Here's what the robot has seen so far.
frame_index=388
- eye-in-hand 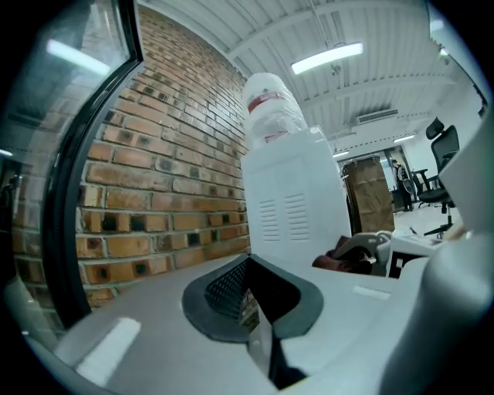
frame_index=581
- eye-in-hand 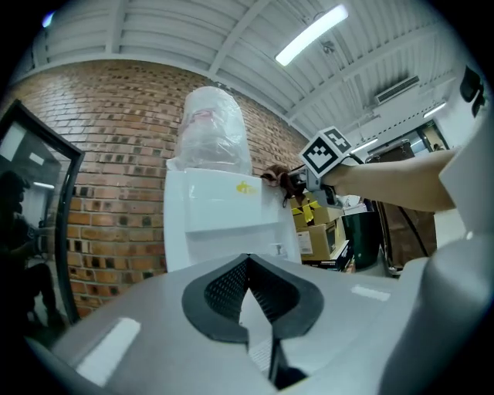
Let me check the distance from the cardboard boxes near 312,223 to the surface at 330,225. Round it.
0.13 m.
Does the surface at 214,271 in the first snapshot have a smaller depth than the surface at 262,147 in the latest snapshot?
Yes.
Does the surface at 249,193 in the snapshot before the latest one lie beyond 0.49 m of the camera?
No.
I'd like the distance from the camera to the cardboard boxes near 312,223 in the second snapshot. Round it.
0.69 m.
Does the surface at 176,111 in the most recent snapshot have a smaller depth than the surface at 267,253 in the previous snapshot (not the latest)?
No.
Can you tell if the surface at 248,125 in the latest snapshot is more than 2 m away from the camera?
No.
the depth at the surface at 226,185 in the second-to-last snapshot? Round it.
0.54 m.
